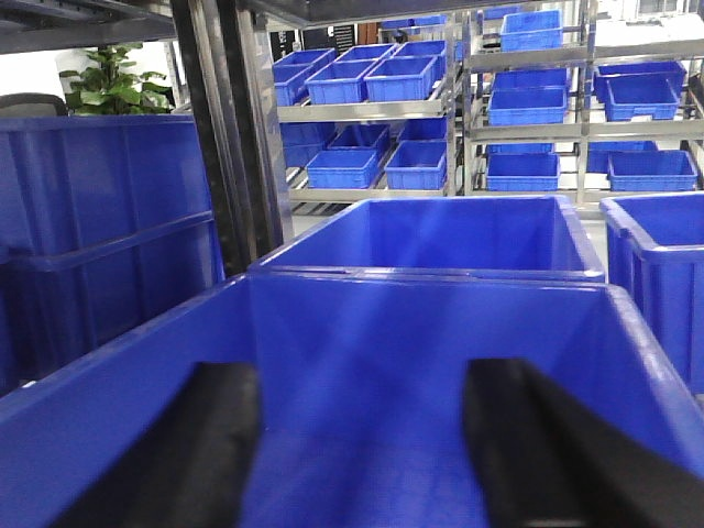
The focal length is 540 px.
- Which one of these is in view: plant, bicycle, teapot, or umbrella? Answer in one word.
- Plant
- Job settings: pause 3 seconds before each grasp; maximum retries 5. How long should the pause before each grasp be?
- 3 seconds
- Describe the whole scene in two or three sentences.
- The camera looks into a large blue plastic bin that appears empty, with two blurry dark shapes in the foreground. Behind it are more blue bins, many of them on metal shelving. A leafy green plant is visible at the upper left.
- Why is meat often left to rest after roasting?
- Resting helps the meat hold on to more of its juices when it is sliced.
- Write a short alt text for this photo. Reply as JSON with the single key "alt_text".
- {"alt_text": "View into a large empty blue bin, with more blue bins on metal shelves behind it"}
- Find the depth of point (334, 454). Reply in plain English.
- Approximately 500 millimeters.
